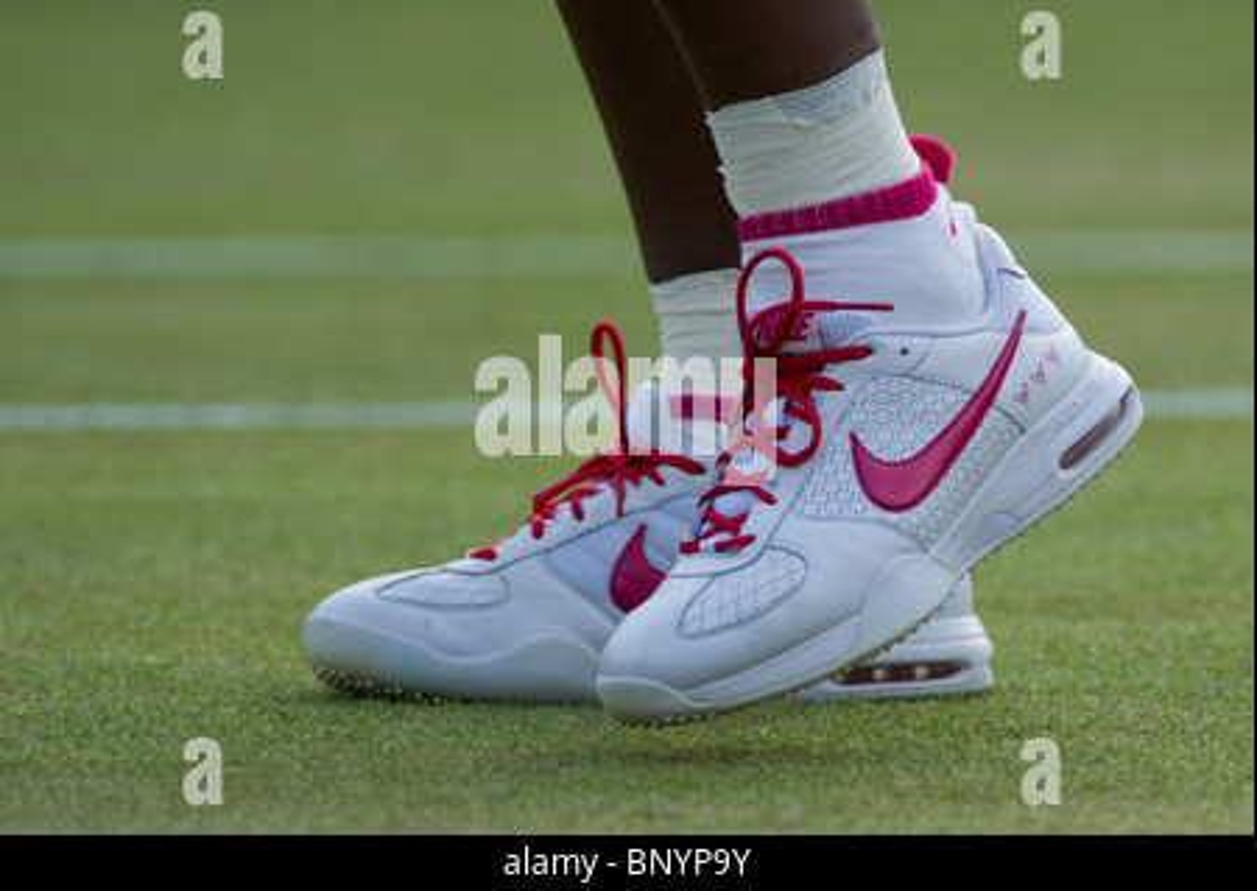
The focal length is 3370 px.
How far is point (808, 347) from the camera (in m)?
1.425
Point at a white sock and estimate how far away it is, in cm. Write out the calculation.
Pixel: (814, 143)
Endpoints: (722, 166), (900, 121)
Span in the image = sqrt((900 - 722)^2 + (166 - 121)^2) = 184 px
Actual span: about 7.6 cm
Depth = focal length * actual span / span in the image = 3370 * 7.6 / 184 = 139.2 cm
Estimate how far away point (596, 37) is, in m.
1.552
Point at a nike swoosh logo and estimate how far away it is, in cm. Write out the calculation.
Pixel: (939, 451)
Endpoints: (872, 501), (1023, 325)
Span in the image = sqrt((1023 - 872)^2 + (501 - 325)^2) = 232 px
Actual span: about 9.6 cm
Depth = focal length * actual span / span in the image = 3370 * 9.6 / 232 = 139.4 cm
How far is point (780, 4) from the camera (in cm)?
136.5
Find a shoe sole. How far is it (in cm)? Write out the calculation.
Pixel: (934, 571)
Endpoints: (627, 722), (1141, 403)
Span in the image = sqrt((1141 - 627)^2 + (722 - 403)^2) = 605 px
Actual span: about 25.4 cm
Depth = focal length * actual span / span in the image = 3370 * 25.4 / 605 = 141.5 cm
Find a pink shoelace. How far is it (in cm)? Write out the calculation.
Pixel: (769, 392)
Endpoints: (722, 548), (797, 263)
Span in the image = sqrt((797 - 722)^2 + (548 - 263)^2) = 295 px
Actual span: about 12.4 cm
Depth = focal length * actual span / span in the image = 3370 * 12.4 / 295 = 141.7 cm
